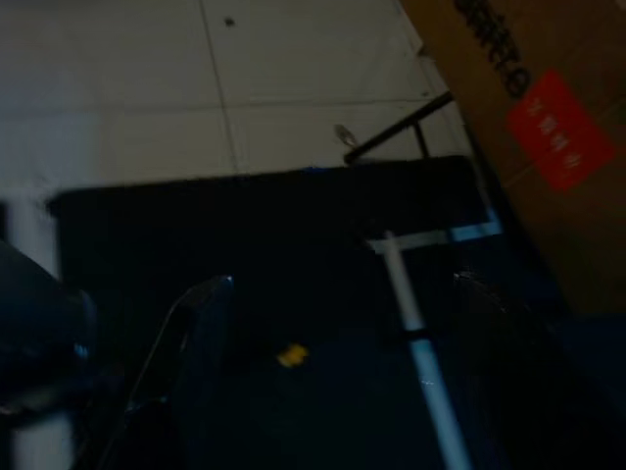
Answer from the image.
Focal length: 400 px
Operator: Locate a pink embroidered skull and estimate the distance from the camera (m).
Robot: I don't see any pink embroidered skull in this image.
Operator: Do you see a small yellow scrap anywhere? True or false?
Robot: true
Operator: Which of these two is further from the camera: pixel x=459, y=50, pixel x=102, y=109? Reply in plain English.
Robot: Depth comparison of pixel x=459, y=50 and pixel x=102, y=109: the farther is pixel x=102, y=109.
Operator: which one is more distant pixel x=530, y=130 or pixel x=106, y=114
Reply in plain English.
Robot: Of pixel x=530, y=130 and pixel x=106, y=114, the more remote from the camera is pixel x=106, y=114.
